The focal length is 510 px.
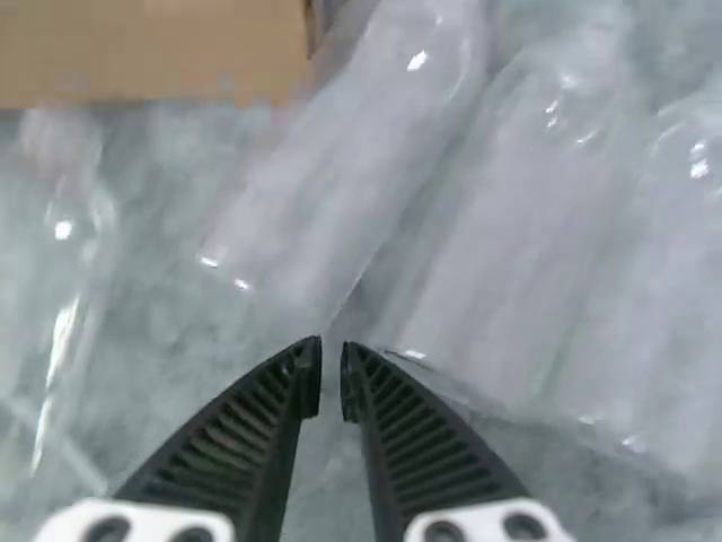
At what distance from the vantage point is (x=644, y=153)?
0.159 metres

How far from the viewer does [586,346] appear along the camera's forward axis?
0.149 m

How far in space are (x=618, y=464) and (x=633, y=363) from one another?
0.095 feet

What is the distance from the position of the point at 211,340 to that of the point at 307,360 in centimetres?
4.5

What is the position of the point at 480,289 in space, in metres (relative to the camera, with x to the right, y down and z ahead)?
(0.031, 0.005, 0.148)

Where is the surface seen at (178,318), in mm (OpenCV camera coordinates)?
(-57, 14, 151)

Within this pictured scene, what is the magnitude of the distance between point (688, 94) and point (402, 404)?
14.0 cm

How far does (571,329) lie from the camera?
5.90 inches

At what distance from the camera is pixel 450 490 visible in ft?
0.275

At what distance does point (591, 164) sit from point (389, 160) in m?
0.062

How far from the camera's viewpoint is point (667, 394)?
0.146 metres

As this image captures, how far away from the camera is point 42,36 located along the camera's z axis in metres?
0.123

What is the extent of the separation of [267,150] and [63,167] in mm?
65

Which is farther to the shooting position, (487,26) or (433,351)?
(487,26)

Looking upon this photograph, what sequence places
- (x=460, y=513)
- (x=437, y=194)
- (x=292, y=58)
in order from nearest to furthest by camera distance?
(x=460, y=513), (x=292, y=58), (x=437, y=194)

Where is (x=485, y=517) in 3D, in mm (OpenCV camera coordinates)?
(17, 36, 75)

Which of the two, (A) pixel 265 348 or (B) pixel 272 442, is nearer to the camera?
(B) pixel 272 442

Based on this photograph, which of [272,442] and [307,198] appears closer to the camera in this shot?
[272,442]

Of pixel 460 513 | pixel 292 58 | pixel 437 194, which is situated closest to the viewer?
pixel 460 513

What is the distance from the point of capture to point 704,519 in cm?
14.1

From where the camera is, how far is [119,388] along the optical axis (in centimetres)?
14.7

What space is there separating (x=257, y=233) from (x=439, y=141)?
0.063m

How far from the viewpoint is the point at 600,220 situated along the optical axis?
0.155m
